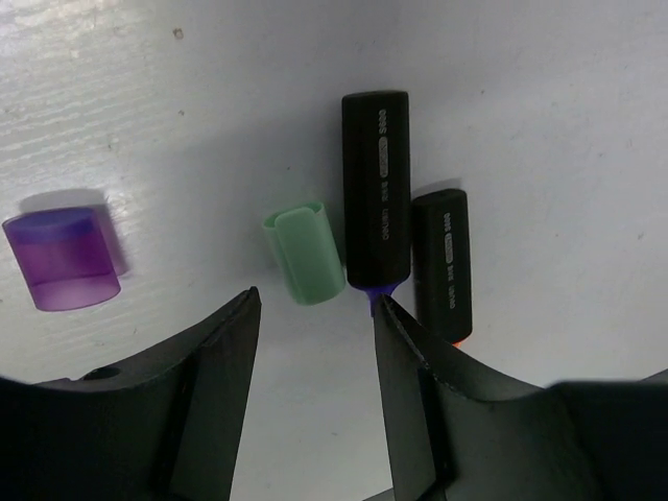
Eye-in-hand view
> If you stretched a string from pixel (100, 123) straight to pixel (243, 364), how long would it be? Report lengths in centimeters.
approx 8.7 centimeters
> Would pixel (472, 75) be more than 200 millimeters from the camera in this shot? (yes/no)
no
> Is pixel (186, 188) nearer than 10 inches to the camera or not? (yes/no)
yes
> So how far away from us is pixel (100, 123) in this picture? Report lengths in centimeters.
Depth: 12.6 centimeters.
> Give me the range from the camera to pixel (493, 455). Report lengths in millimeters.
The depth is 51 millimeters.
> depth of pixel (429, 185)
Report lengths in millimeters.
Maybe 170 millimeters.
